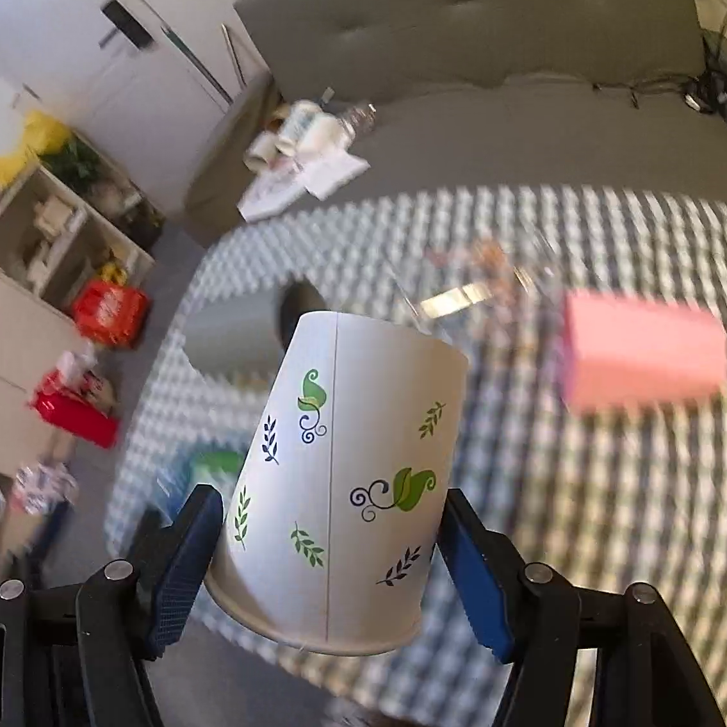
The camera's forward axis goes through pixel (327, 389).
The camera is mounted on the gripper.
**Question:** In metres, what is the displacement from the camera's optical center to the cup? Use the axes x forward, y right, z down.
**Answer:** (0.089, 0.003, 0.022)

